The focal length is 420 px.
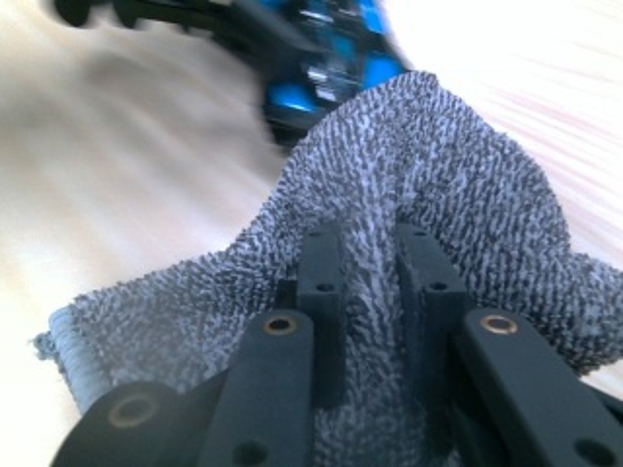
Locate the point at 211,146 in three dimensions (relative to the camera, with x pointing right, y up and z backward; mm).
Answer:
(-47, 41, -202)

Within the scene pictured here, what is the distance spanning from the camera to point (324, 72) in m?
0.177

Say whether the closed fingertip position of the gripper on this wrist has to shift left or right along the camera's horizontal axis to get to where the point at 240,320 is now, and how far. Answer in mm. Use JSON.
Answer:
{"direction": "left", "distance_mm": 29}

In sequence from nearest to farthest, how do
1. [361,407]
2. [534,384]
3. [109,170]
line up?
[534,384] < [361,407] < [109,170]

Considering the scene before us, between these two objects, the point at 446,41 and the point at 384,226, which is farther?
the point at 446,41

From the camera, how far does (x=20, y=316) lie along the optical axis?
0.168 metres

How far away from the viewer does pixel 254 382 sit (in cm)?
5.7

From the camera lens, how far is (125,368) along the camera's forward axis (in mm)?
89

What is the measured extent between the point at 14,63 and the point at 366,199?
257 mm

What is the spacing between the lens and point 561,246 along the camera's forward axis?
0.095 meters

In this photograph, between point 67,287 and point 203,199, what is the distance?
0.064 m

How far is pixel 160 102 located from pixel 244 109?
4.6 cm

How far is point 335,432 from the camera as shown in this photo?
0.077m

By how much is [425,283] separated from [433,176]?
42 mm

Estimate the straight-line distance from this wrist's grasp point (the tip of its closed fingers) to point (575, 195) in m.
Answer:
0.112

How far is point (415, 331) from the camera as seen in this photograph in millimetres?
77

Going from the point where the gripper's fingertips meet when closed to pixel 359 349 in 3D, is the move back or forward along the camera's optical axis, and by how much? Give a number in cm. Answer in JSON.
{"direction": "back", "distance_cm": 3.0}

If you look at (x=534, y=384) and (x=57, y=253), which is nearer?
(x=534, y=384)

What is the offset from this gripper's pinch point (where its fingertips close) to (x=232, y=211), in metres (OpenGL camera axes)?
(-0.047, 0.016, -0.070)

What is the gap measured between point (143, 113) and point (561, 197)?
0.200 meters

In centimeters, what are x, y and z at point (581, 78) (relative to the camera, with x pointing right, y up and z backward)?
(13.2, 7.6, -19.9)

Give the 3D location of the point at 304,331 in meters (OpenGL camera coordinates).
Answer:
(-0.001, -0.015, -0.067)

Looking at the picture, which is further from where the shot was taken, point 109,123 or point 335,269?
point 109,123

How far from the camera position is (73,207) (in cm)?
19.3

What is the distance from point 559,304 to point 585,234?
0.305ft

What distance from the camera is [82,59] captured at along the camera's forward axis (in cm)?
24.7

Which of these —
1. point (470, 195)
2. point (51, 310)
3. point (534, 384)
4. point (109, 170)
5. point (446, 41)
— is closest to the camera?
point (534, 384)
